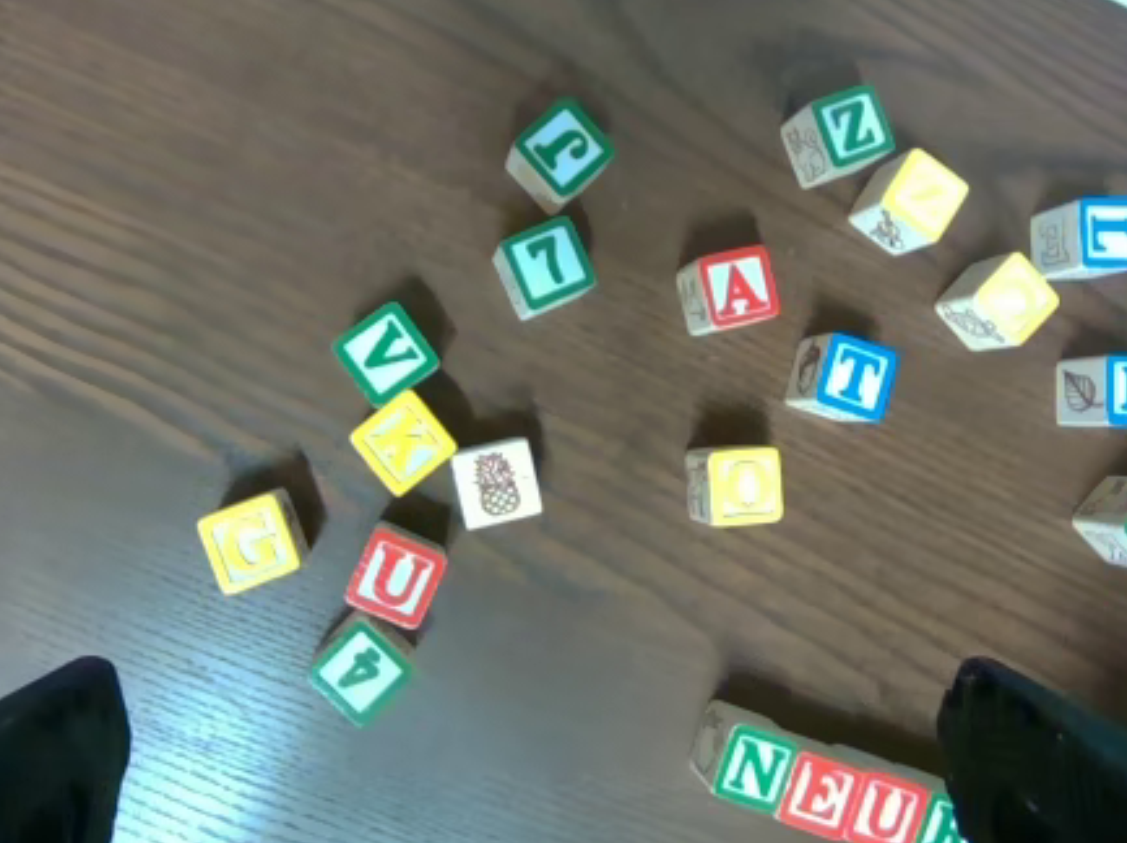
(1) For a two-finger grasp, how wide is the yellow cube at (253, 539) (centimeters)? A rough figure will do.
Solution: About 3 centimeters.
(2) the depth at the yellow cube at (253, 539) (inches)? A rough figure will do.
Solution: About 12 inches.
